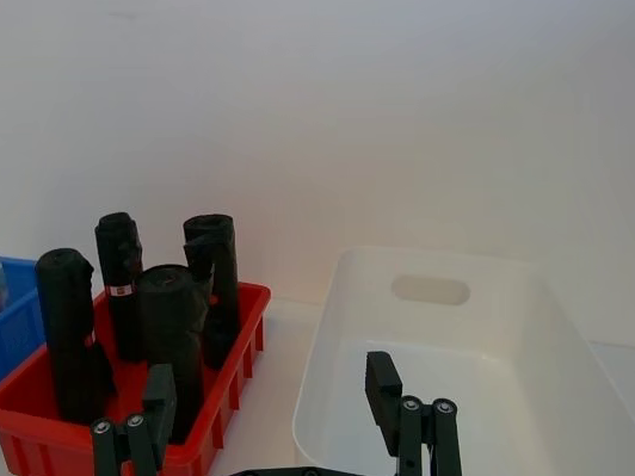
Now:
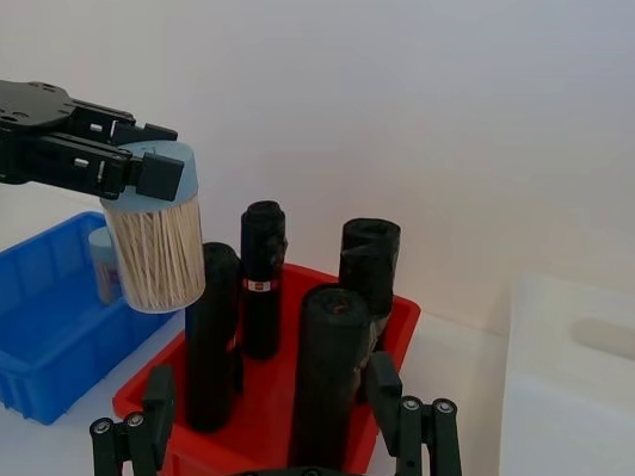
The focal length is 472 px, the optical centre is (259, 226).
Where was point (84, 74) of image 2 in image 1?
out of view
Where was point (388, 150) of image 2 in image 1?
[230, 160]
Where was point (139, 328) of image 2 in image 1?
[11, 352]
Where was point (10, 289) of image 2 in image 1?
out of view
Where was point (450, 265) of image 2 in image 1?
[299, 253]
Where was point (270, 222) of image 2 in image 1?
[120, 229]
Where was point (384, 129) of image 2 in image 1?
[224, 141]
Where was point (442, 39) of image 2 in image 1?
[254, 61]
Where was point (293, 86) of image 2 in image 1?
[140, 112]
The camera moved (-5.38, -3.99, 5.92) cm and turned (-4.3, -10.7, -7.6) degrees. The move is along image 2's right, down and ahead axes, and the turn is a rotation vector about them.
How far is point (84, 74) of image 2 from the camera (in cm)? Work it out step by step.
Same point in image 1: out of view, so can't triangulate
Estimated depth: about 68.0 cm
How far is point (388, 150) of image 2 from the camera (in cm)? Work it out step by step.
Same point in image 1: (230, 160)
Lens distortion: small
Corrected for the turn = (230, 160) rotated by (4.3, 10.7, 7.6) degrees = (330, 125)
Parallax in x = 330 - 388 = -58 px
Pixels from centre = 330 - 259 = 71 px
Depth = (focal length * move right - pixels from centre * move ahead) / parallax = (472 * (-5.38) - 71 * 5.92) / (-58) = (-2539.36 - 420.32) / (-58) = -2959.68 / (-58) = 51.0 cm
